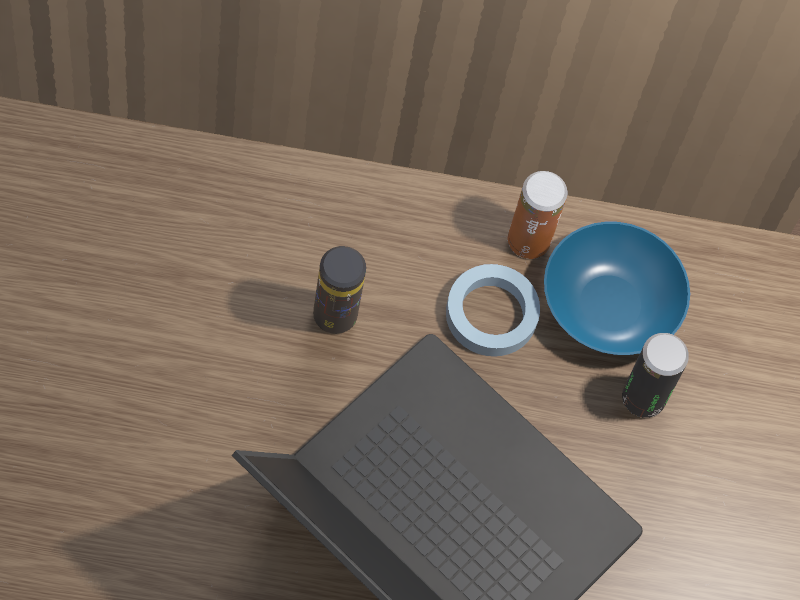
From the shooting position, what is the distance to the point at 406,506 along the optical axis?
99.50 inches

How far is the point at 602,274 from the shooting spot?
8.818 ft

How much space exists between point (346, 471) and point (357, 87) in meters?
0.849

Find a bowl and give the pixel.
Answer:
[616, 287]

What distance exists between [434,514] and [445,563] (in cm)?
5.9

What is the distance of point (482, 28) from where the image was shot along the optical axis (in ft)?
9.954

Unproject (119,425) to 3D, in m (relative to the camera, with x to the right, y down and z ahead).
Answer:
(-0.323, 0.144, 2.549)

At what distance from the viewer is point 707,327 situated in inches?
105.33

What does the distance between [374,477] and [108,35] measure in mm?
959

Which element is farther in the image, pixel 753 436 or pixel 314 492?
pixel 753 436

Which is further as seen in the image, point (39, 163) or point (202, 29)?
point (202, 29)

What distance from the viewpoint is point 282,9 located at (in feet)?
10.051

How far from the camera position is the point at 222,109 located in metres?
3.332

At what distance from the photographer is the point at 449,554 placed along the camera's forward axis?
8.223ft

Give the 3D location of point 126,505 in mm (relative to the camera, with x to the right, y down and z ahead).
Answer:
(-310, 233, 2508)

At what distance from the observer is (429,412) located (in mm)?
2580

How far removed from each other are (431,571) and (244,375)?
322 mm

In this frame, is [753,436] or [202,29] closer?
[753,436]
